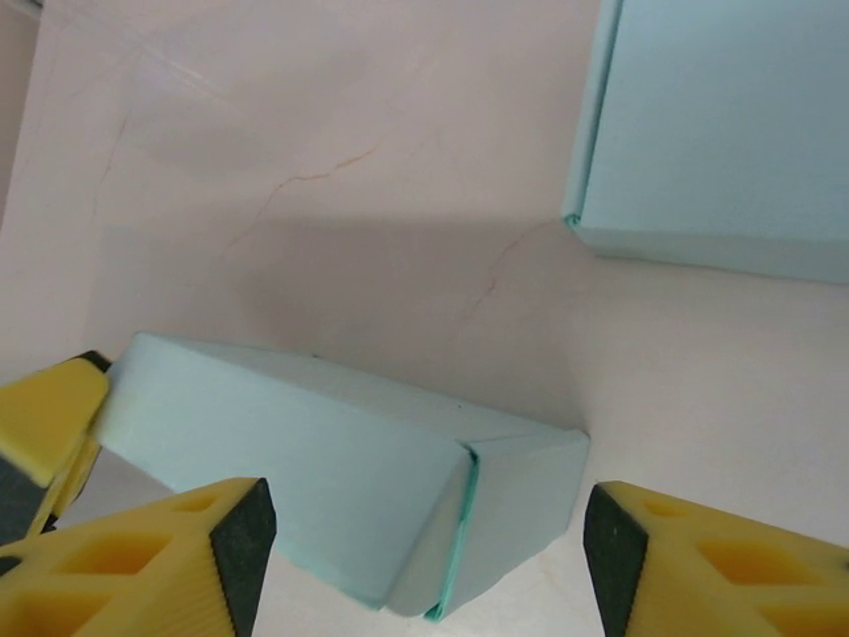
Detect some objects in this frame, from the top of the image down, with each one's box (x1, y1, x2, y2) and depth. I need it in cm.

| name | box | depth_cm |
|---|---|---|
| light blue box | [564, 0, 849, 283] | 15.8 |
| light blue box | [96, 334, 589, 620] | 11.8 |
| yellow plastic object | [0, 353, 109, 544] | 15.9 |

